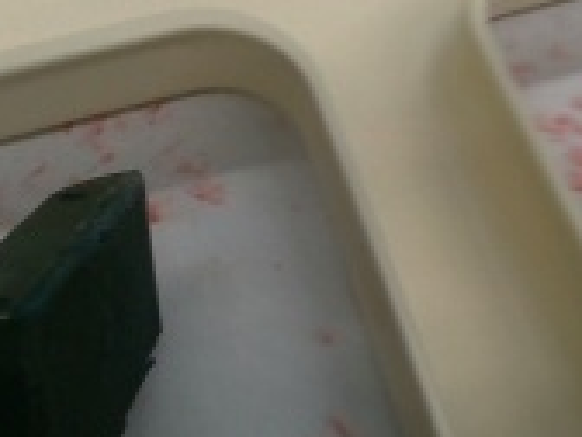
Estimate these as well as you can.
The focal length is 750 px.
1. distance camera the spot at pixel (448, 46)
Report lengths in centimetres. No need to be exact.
I'd estimate 13 cm.
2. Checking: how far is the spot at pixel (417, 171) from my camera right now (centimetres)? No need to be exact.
Somewhere near 12 cm.
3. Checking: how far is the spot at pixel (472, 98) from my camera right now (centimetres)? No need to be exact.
The spot at pixel (472, 98) sits about 12 cm away.
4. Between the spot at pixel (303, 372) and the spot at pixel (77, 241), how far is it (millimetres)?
Around 37 mm.
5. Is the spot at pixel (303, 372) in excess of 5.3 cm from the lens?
Yes
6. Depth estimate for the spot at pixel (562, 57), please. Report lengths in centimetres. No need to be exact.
It's roughly 12 cm from the lens.
